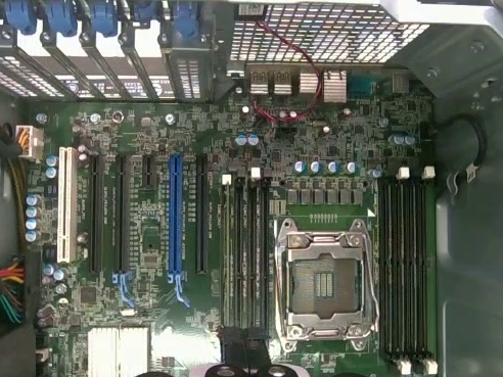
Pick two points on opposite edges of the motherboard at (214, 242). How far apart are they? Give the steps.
True size ≈ 31.7 cm
Edges: (30, 246), (434, 238)
Size in pixels = √((434 − 30)² + (246 − 238)²) = 404 px
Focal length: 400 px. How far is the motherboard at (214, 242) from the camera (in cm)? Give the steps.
Depth = focal length × true size ÷ size in pixels = 400 × 31.7 ÷ 404 = 31.4 cm
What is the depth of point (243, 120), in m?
0.32
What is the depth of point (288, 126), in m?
0.32
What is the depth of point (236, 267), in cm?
31.2
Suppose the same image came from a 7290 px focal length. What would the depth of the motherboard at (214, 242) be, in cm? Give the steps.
Depth = focal length × true size ÷ size in pixels = 7290 × 31.7 ÷ 404 = 572.0 cm
